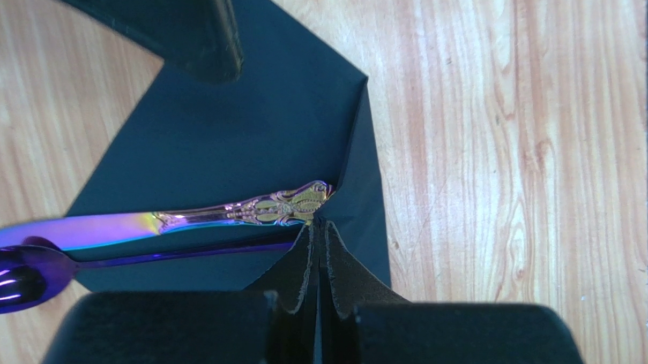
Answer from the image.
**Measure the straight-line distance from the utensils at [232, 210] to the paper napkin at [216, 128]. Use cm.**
~4.7 centimetres.

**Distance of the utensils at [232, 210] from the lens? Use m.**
~0.199 metres.

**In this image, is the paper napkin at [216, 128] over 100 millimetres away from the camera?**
Yes.

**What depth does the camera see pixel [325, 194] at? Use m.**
~0.196 metres.

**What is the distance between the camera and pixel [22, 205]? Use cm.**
~20.2 centimetres.

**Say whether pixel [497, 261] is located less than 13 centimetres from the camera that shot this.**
No.

